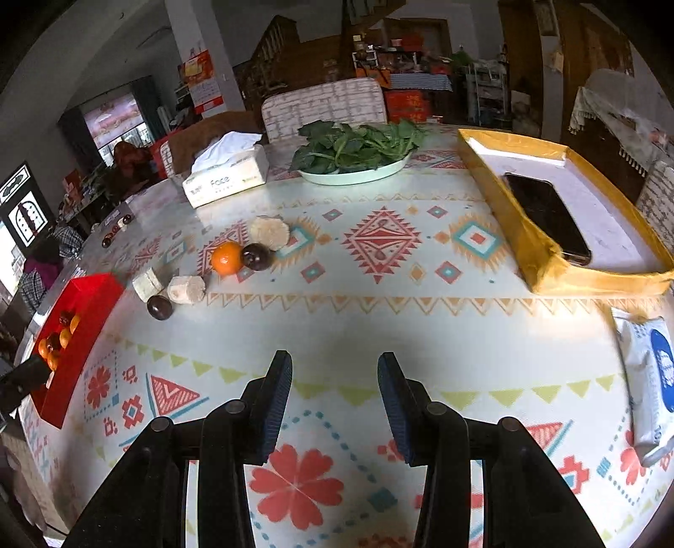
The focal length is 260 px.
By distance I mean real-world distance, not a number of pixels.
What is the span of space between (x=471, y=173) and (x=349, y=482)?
0.37 m

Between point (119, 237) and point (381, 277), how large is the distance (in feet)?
2.07

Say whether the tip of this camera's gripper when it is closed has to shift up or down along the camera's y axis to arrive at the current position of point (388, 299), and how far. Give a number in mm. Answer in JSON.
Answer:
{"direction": "up", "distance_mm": 30}

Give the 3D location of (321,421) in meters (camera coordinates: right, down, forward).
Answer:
(-0.007, 0.077, 0.139)

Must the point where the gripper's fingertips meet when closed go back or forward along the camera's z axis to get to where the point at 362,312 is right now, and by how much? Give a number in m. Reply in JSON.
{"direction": "forward", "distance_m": 0.057}

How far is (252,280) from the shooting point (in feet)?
0.77

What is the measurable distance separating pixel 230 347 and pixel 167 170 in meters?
1.09

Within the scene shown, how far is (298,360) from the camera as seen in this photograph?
0.559 feet

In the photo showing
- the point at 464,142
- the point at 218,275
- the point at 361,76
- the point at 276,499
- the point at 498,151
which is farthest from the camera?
the point at 361,76

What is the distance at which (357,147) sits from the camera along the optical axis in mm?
280

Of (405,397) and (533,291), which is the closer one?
(405,397)

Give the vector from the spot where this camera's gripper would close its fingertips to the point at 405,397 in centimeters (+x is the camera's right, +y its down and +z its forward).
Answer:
(2.4, 0.1, -4.6)

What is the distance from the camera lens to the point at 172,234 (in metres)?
0.36

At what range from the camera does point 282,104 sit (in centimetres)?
70.1

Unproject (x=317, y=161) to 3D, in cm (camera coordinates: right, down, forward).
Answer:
(-2.2, -17.9, 32.5)

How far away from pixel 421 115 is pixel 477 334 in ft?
7.25

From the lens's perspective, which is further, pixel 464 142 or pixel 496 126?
pixel 496 126

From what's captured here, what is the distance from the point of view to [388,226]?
0.25m

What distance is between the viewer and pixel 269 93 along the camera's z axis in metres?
2.87

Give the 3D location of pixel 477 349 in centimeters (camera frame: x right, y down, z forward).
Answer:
(9.4, 3.8, 14.6)

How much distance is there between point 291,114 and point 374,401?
89.6 centimetres

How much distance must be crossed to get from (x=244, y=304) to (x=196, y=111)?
2928mm

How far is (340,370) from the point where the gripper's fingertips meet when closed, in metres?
0.03

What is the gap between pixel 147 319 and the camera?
233 millimetres

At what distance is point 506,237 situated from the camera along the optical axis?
20.3cm

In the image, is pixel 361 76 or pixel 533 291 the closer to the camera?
pixel 533 291

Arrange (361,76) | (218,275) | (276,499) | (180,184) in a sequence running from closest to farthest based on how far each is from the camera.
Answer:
(276,499) < (218,275) < (180,184) < (361,76)
